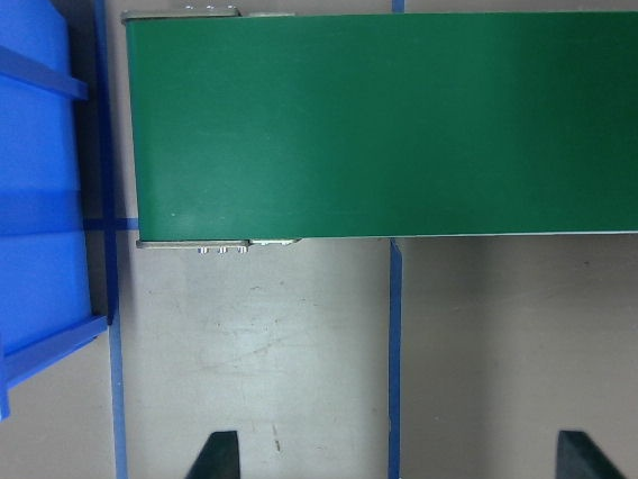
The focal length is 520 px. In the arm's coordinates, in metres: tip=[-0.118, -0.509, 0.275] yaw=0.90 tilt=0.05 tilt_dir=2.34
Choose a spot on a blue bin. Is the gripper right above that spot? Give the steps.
Blue bin: pixel (48, 322)
Where the gripper would land: (377, 300)
Gap right in the image ≈ -0.241 m
Gap up in the image ≈ -0.001 m
Image right, in the arm's axes = (cos(yaw), sin(yaw)) = (cos(0.90), sin(0.90)) = (0.622, 0.783)
Image up, in the arm's axes = (-sin(yaw), cos(yaw)) = (-0.783, 0.622)
Move = gap right × image right + gap up × image up = -0.241 × (0.622, 0.783) + (-0.001) × (-0.783, 0.622) = (-0.149, -0.189) m
New position = tip + move = (-0.118, -0.509) + (-0.149, -0.189) = (-0.267, -0.698) m
Length of the move = √((-0.149)² + (-0.189)²) = 0.241 m
Lined up (within 0.02 m)? 0.241 ≥ 0.02, so no
